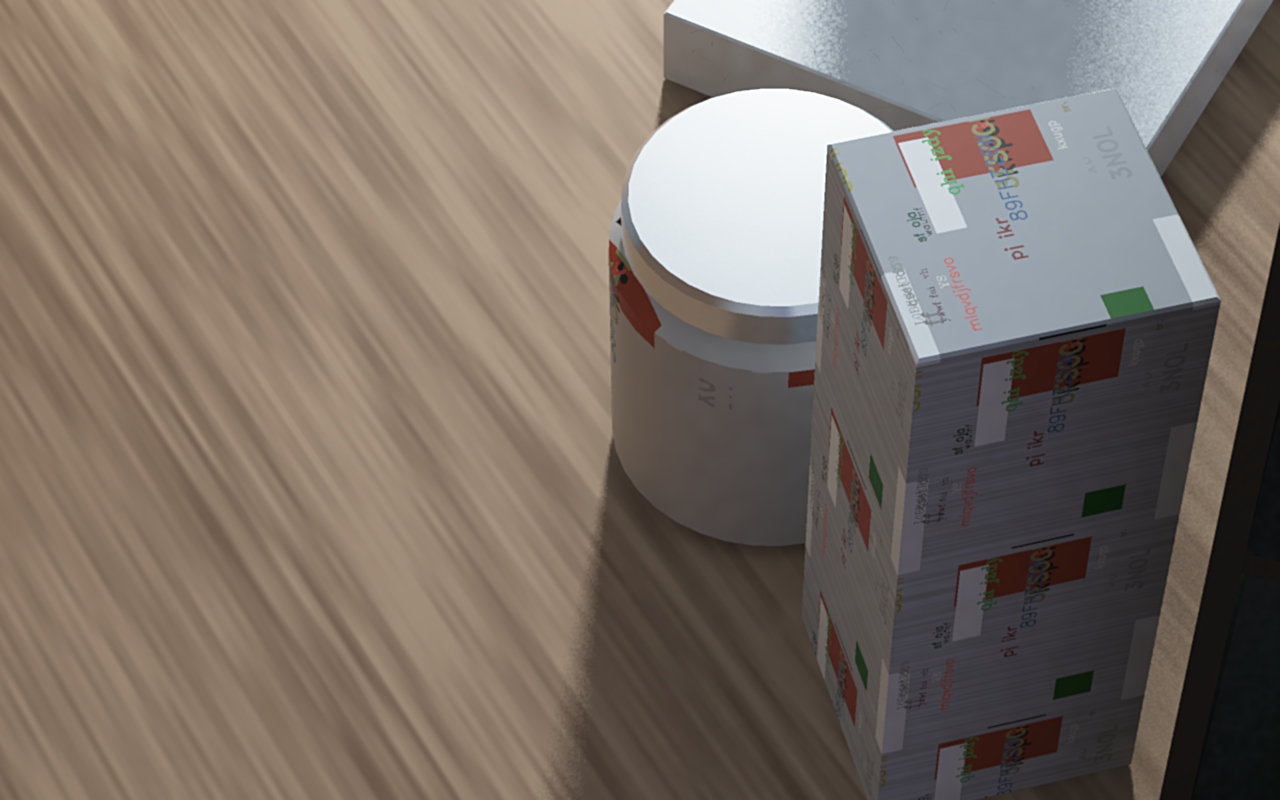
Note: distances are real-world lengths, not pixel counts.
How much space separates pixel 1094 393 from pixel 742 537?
19.0cm

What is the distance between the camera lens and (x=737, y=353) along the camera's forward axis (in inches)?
34.67

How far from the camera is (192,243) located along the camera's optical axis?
1020 millimetres

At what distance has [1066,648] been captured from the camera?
0.846 m

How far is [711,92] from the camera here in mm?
1055

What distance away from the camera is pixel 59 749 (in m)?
0.905

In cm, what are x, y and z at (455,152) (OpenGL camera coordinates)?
(-5.7, 7.7, -104.3)

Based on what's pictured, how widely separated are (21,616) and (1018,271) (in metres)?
0.323

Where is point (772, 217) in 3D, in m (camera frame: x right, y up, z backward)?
(0.035, 0.048, -0.888)

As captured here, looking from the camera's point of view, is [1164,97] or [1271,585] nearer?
[1271,585]

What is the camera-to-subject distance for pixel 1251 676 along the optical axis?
0.908 m

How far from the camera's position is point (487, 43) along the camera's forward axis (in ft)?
3.522

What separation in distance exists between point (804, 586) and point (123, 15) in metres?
0.320

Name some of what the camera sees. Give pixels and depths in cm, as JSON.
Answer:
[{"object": "jar", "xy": [724, 309], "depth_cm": 87.0}]

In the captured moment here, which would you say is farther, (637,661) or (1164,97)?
(1164,97)

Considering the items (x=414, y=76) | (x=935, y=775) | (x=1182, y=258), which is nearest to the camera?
(x=1182, y=258)

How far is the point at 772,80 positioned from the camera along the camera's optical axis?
103.7 centimetres

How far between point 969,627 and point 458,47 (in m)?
0.328
